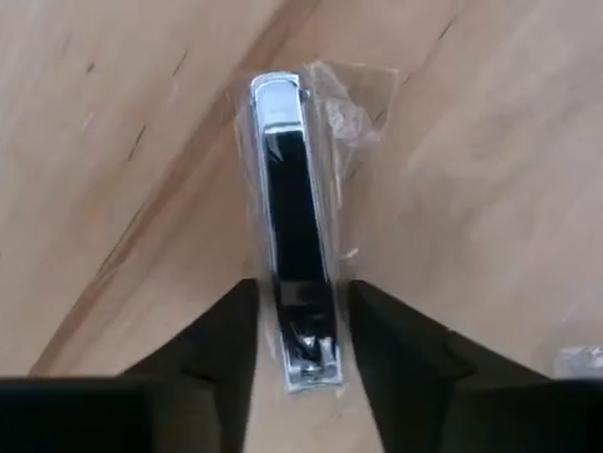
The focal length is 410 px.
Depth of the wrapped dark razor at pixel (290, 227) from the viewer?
9.8cm

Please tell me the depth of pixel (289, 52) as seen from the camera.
9.3cm

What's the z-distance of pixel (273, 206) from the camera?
9.6cm

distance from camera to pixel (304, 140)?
9.3cm

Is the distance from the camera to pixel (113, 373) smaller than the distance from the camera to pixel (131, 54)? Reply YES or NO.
NO

